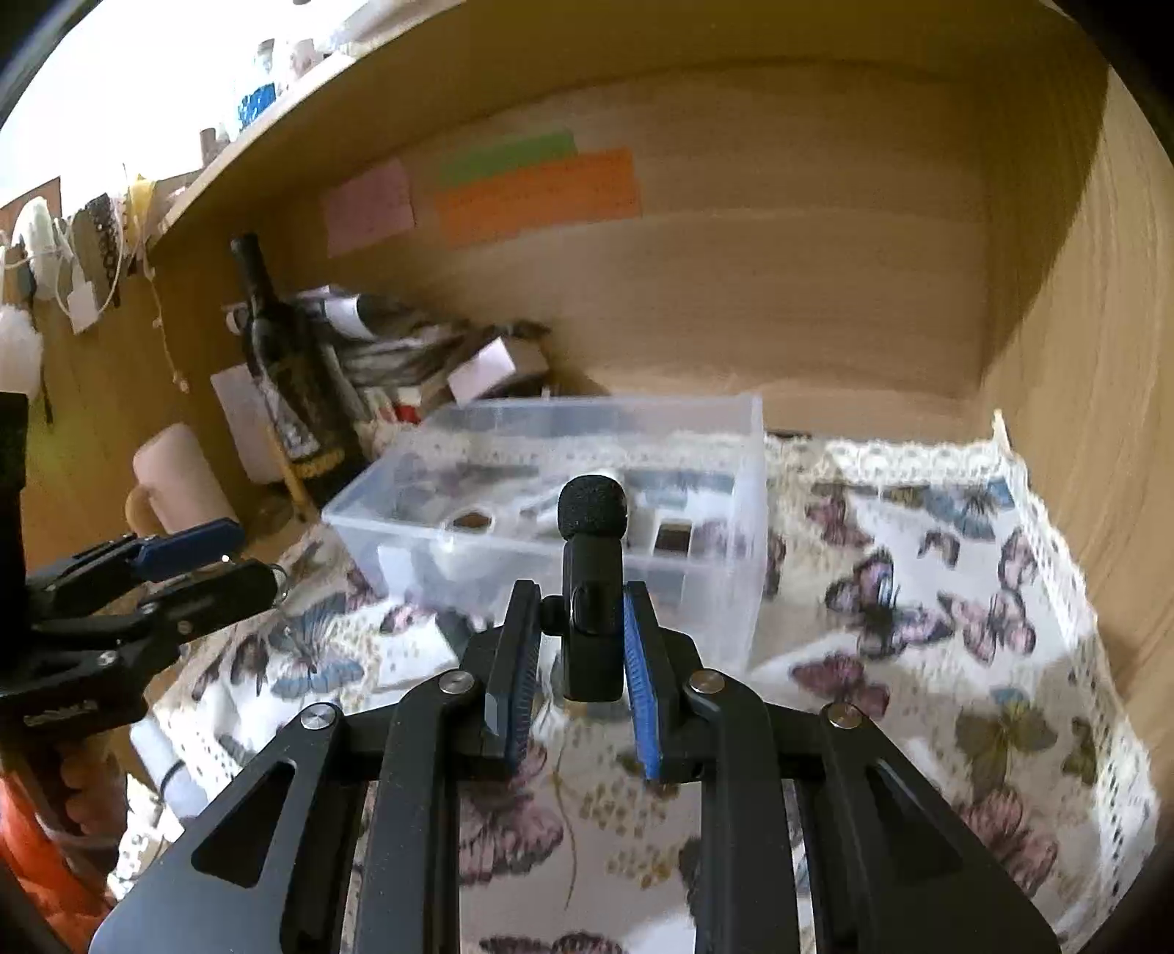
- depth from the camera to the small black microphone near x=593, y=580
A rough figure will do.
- Close to 11 centimetres.
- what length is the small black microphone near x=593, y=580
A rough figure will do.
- I'd put the small black microphone near x=593, y=580 at 6 centimetres.
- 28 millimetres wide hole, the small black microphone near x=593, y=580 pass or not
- Yes
